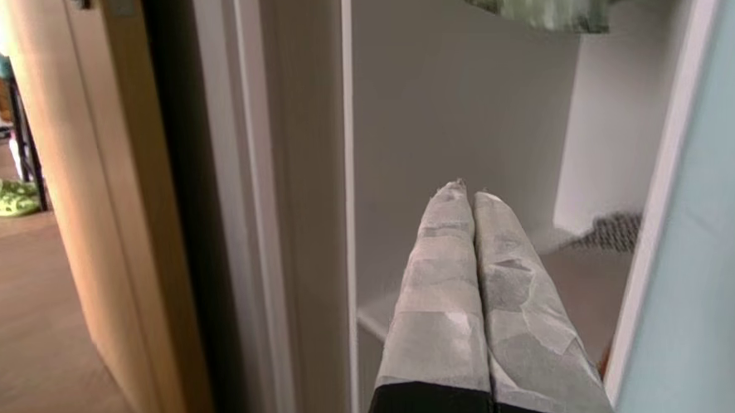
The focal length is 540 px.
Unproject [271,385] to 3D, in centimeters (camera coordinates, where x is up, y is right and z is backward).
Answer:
(-25.4, -13.2, -76.1)

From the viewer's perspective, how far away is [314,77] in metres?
0.617

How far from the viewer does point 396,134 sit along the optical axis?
680mm

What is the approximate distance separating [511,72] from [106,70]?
1.665 feet

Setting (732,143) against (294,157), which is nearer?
(732,143)

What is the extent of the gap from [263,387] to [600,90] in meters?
0.673

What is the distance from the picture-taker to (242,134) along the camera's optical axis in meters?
0.639

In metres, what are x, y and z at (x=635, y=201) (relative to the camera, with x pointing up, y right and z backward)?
(0.007, 0.414, -0.785)

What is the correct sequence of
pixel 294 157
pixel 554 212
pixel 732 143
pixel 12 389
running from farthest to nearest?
pixel 12 389
pixel 554 212
pixel 294 157
pixel 732 143

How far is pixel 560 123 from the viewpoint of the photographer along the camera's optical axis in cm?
83.4

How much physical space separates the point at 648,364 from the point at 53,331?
5.986 feet

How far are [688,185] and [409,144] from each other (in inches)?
18.03

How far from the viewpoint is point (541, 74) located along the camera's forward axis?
774 mm

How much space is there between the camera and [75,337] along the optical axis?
1.677m

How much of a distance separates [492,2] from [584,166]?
1.305 ft

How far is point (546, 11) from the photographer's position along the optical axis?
1.757 feet

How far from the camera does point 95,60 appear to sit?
0.672 m

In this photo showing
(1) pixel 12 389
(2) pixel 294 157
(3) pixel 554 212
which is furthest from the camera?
(1) pixel 12 389

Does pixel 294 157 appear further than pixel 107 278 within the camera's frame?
No

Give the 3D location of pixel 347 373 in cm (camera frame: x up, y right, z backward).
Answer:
(-25.3, -2.7, -80.2)

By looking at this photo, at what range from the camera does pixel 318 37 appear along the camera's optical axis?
605 millimetres

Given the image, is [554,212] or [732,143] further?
[554,212]

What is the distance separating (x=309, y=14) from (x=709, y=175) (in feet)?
1.491
